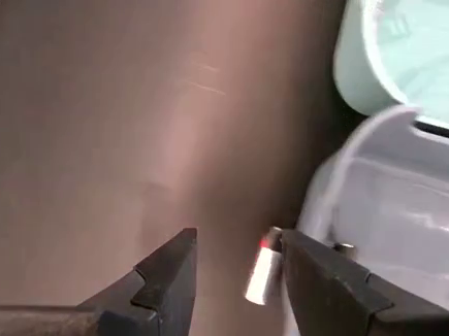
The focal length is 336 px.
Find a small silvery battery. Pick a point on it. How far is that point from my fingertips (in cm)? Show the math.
Where the fingertips would meet: at (241, 247), depth ≈ 11.0 cm
Small silvery battery: at (263, 274), depth ≈ 22.5 cm
Ahead = object depth - fingertip depth = 22.5 - 11.0 = 11.5 cm
Right of the fingertips ≈ 2.6 cm
Down from the fingertips ≈ 3.9 cm
Straight-line distance = √(ahead² + right² + down²) = √(11.5² + 2.6² + 3.9²) = 12.4 cm
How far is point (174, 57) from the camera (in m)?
0.225
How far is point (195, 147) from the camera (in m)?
0.227
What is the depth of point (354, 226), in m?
0.222
